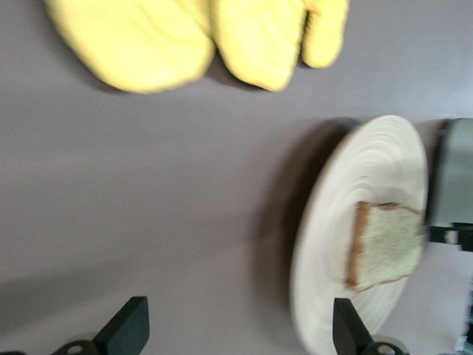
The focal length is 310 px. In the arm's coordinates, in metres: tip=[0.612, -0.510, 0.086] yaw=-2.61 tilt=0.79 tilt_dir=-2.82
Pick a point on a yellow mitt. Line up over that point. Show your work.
Yellow mitt: at (143, 46)
Going straight down, the gripper lands at: (162, 265)
Gap right in the image ≈ -0.009 m
Gap up in the image ≈ 0.141 m
Image right, in the arm's axes = (cos(yaw), sin(yaw)) = (cos(-2.61), sin(-2.61)) = (-0.862, -0.507)
Image up, in the arm's axes = (-sin(yaw), cos(yaw)) = (0.507, -0.862)
Move = gap right * image right + gap up * image up = -0.009 * (-0.862, -0.507) + 0.141 * (0.507, -0.862) = (0.079, -0.117) m
New position = tip + move = (0.612, -0.510) + (0.079, -0.117) = (0.691, -0.627) m
Distance to move = sqrt(0.079^2 + (-0.117)^2) = 0.141 m
Lined up to begin with (within 0.02 m)? 0.141 >= 0.02, so no
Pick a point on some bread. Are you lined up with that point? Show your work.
Bread: at (386, 250)
Going straight down, the gripper lands at: (162, 265)
Gap right in the image ≈ 0.306 m
Gap up in the image ≈ -0.074 m (measured parallel to the ground, though from here the point appears above the landing spot)
Image right, in the arm's axes = (cos(yaw), sin(yaw)) = (cos(-2.61), sin(-2.61)) = (-0.862, -0.507)
Image up, in the arm's axes = (-sin(yaw), cos(yaw)) = (0.507, -0.862)
Move = gap right * image right + gap up * image up = 0.306 * (-0.862, -0.507) + (-0.074) * (0.507, -0.862) = (-0.301, -0.091) m
New position = tip + move = (0.612, -0.510) + (-0.301, -0.091) = (0.311, -0.601) m
Distance to move = sqrt((-0.301)^2 + (-0.091)^2) = 0.314 m
Lined up (within 0.02 m)? 0.314 >= 0.02, so no
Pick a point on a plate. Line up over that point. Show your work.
Plate: at (377, 166)
Going straight down, the gripper lands at: (162, 265)
Gap right in the image ≈ 0.276 m
Gap up in the image ≈ 0.044 m
Image right, in the arm's axes = (cos(yaw), sin(yaw)) = (cos(-2.61), sin(-2.61)) = (-0.862, -0.507)
Image up, in the arm's axes = (-sin(yaw), cos(yaw)) = (0.507, -0.862)
Move = gap right * image right + gap up * image up = 0.276 * (-0.862, -0.507) + 0.044 * (0.507, -0.862) = (-0.216, -0.178) m
New position = tip + move = (0.612, -0.510) + (-0.216, -0.178) = (0.396, -0.688) m
Distance to move = sqrt((-0.216)^2 + (-0.178)^2) = 0.280 m
Lined up to begin with (within 0.02 m)? 0.280 >= 0.02, so no
